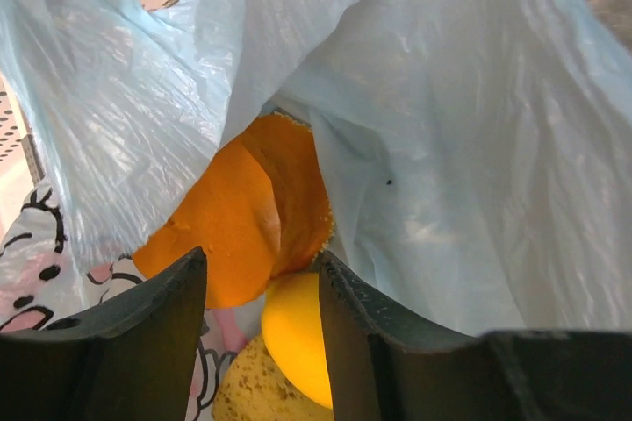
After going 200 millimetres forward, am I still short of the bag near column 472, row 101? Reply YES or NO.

NO

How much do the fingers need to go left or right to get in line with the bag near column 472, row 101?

right 10.8 centimetres

